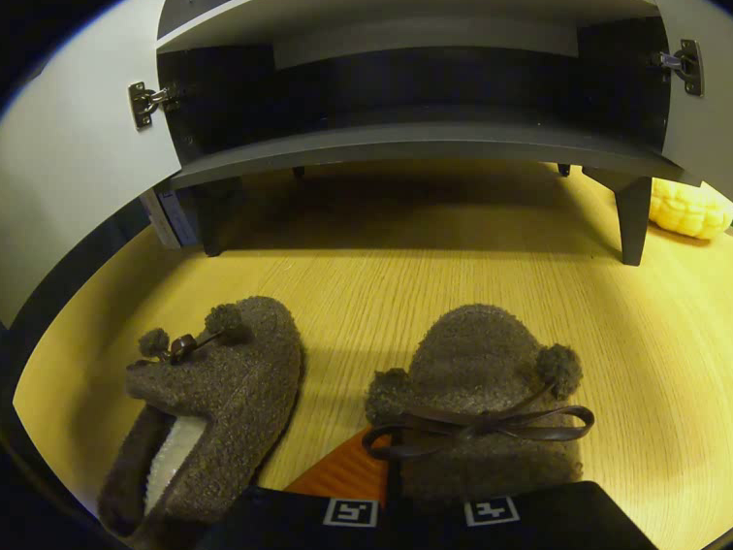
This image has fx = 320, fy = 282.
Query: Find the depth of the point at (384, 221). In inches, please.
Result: 14.2 inches
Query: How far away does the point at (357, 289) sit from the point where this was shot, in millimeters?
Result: 272 millimeters
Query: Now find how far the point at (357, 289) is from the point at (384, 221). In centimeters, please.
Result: 12.7 centimeters
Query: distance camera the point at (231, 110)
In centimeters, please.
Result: 34.4 centimeters
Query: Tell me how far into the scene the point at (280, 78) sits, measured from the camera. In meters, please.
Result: 0.419 meters
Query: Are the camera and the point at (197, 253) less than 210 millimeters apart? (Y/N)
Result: N
